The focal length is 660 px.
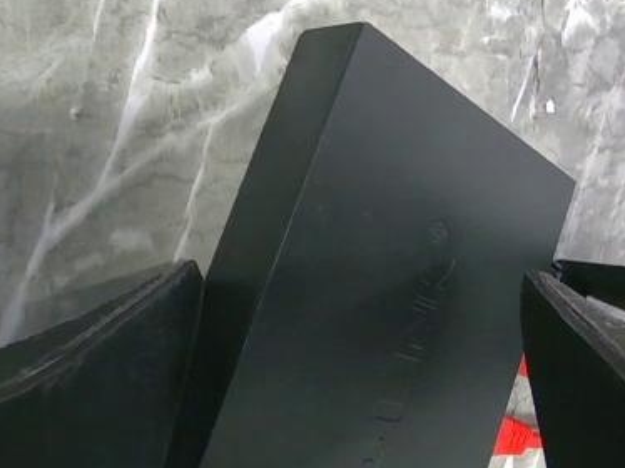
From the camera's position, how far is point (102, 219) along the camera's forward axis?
14.4 cm

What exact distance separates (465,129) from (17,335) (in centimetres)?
11.2

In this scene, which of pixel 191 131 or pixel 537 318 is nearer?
pixel 537 318

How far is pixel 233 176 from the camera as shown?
160 mm

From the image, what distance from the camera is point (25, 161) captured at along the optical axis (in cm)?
13.4

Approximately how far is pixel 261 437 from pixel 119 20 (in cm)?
9.2

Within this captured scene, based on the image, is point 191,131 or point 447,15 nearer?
point 191,131

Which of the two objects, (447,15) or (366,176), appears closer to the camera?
(366,176)

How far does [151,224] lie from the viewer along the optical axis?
151mm

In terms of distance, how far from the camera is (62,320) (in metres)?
0.14

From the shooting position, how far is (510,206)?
0.18 m

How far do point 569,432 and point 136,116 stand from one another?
0.11 m

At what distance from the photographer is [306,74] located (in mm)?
154

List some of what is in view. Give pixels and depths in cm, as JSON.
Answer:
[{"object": "switch", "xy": [370, 353], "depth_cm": 15.5}]

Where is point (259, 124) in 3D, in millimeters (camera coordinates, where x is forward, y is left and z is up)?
(163, 13, 27)

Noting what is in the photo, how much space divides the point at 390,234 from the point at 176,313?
0.05 meters

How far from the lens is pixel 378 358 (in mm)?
157

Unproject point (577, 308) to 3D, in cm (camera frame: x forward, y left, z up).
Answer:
(11.3, -4.7, -1.3)
